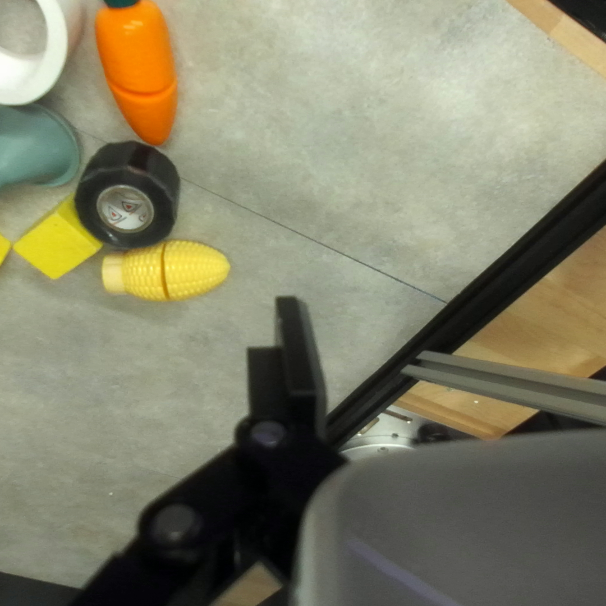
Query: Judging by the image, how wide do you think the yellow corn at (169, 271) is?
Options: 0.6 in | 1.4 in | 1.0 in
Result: 1.4 in
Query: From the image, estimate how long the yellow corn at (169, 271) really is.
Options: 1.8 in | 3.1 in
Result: 3.1 in
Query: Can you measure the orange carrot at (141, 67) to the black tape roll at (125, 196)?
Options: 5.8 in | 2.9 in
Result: 2.9 in
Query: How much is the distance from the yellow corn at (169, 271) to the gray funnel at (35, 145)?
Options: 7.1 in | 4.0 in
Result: 4.0 in
